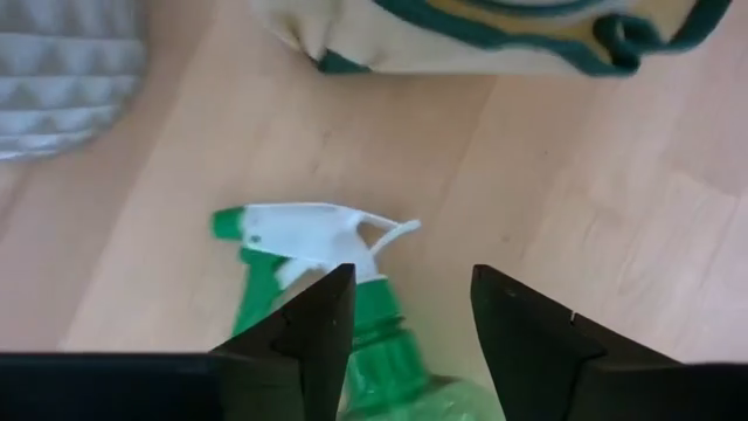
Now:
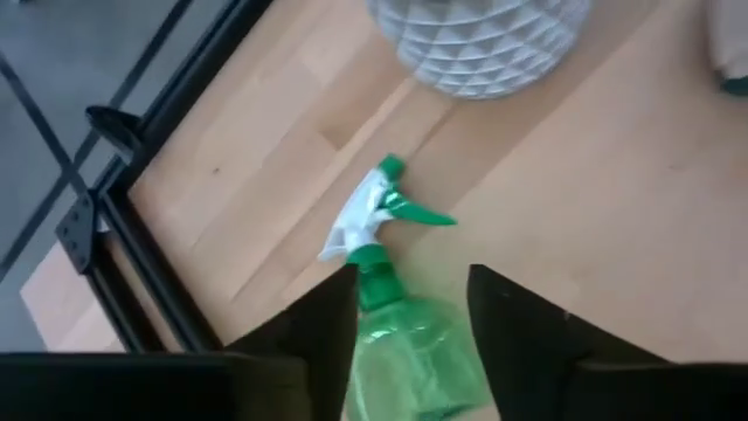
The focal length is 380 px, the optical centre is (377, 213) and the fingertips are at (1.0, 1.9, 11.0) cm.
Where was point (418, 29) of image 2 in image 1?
out of view
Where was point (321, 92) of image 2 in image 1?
out of view
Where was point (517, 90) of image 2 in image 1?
[101, 127]
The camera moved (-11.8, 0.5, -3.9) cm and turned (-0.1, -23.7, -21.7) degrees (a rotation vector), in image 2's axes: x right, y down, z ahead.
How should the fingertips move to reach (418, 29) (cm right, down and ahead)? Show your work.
Same point in image 1: out of view, so can't triangulate
Estimated depth ≈ 17.1 cm
Right of the camera = (x - centre x) * depth / focal length = (418 - 377) * 17.1 / 380 = 1.8 cm
Down from the camera = (y - centre y) * depth / focal length = (29 - 213) * 17.1 / 380 = -8.3 cm
From the fingertips = (right, down, depth) - fingertips = (1.8, -8.3, 17.1) - (1.0, 1.9, 11.0) = (0.8, -10.2, 6.1) cm
Between the fingers? no
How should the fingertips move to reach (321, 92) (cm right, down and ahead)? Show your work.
Same point in image 1: out of view, so can't triangulate
Estimated depth ≈ 30.8 cm
Right of the camera = (x - centre x) * depth / focal length = (321 - 377) * 30.8 / 380 = -4.5 cm
Down from the camera = (y - centre y) * depth / focal length = (92 - 213) * 30.8 / 380 = -9.8 cm
From the fingertips = (right, down, depth) - fingertips = (-4.5, -9.8, 30.8) - (1.0, 1.9, 11.0) = (-5.5, -11.7, 19.8) cm
Between the fingers? no
